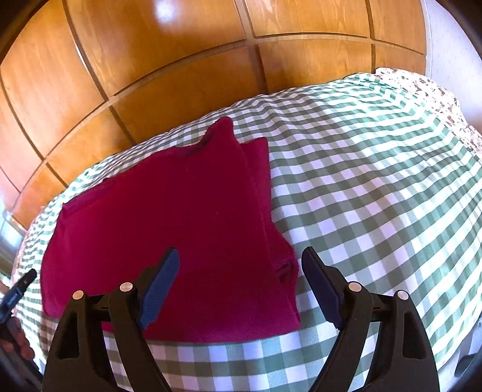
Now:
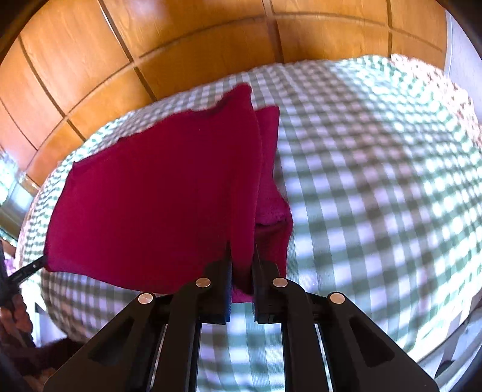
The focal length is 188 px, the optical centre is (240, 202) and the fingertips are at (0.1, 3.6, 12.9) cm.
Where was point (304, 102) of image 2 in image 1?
[295, 133]
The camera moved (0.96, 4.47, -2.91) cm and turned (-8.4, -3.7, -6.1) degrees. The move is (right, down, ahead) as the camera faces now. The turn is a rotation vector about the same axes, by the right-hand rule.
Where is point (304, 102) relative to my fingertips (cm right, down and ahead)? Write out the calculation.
Same point in image 1: (295, 133)
Lens distortion: too large to triangulate
Depth by eye ≈ 25.9 cm
Right of the camera ≈ 10.4 cm
Down from the camera ≈ -16.1 cm
From the fingertips = (right, down, depth) − fingertips = (10.4, -16.1, 25.9) − (0.1, 3.6, 12.9) = (10.3, -19.7, 13.0) cm
If I closed now, would that point be between the fingertips? no
